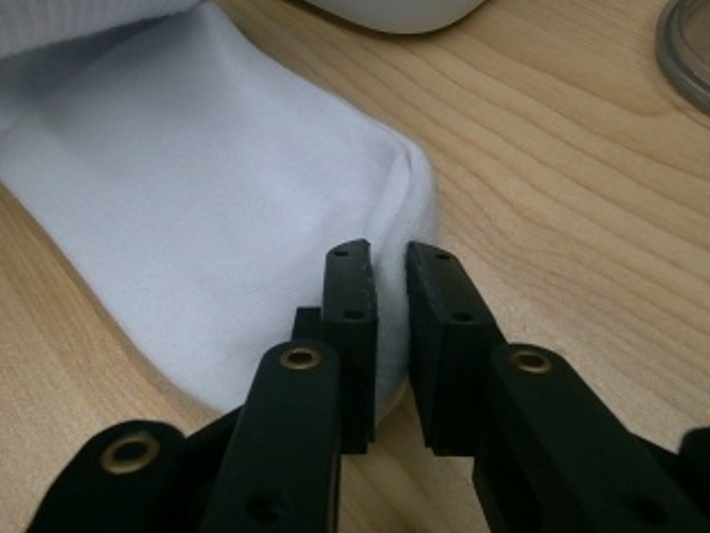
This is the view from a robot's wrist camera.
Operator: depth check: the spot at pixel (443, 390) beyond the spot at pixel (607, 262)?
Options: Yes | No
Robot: No
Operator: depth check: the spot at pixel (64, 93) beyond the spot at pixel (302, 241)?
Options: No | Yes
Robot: Yes
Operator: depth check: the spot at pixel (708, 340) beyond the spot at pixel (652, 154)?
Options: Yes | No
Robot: No
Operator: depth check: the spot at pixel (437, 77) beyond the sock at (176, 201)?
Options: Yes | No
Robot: Yes
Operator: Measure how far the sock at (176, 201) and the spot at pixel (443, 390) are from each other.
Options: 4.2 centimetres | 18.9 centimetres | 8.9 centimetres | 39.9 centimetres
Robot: 8.9 centimetres
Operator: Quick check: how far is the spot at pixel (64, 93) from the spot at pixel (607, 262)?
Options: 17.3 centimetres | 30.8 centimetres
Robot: 17.3 centimetres
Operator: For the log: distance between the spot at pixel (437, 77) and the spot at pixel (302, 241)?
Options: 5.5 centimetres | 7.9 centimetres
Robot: 7.9 centimetres
